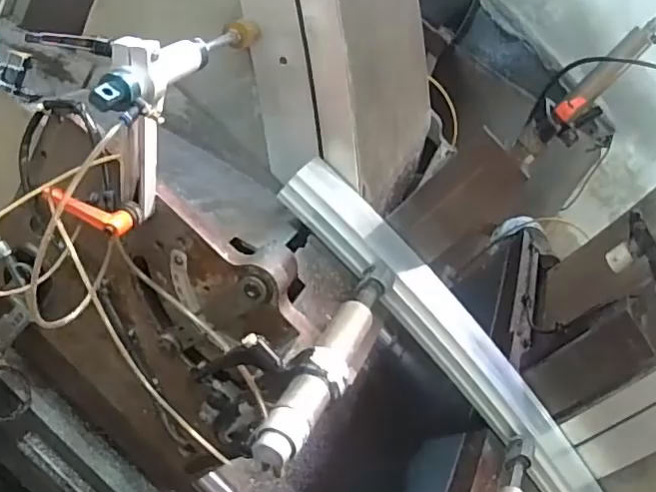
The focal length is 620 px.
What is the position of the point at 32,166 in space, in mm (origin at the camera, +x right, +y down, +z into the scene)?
(-352, -105, 683)

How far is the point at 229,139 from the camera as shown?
2.766 feet

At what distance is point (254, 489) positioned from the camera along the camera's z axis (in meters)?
1.239

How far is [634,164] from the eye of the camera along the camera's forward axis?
2.552 metres

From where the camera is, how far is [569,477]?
806 millimetres

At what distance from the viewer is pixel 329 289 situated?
73.2 cm

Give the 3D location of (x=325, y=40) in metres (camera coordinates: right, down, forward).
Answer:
(0.011, -0.257, 0.748)

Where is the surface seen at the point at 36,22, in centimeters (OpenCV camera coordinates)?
(-51.1, -44.4, 101.9)

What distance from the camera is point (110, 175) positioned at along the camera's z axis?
613 mm

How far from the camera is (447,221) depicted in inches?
31.87

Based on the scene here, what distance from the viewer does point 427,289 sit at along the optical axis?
804 millimetres

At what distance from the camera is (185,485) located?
94.0 centimetres
